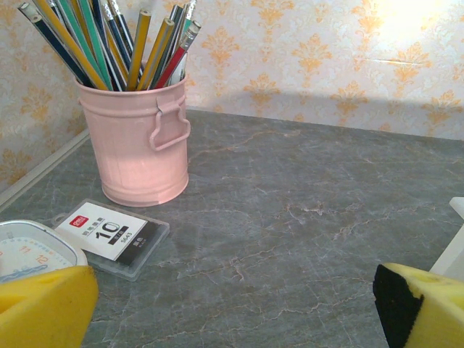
If a tracker's offset is estimated x minus true x (rightward positive), and it put the estimate on the white dial timer at pixel (29, 250) when the truth was the pink pencil cup at pixel (138, 141), is the offset negative or positive?
negative
To switch this shot from landscape to portrait, suppose you rotate it a quarter turn to the right, clockwise. Would the white dial timer at pixel (29, 250) then sit above or below the pink pencil cup at pixel (138, 141)?
above
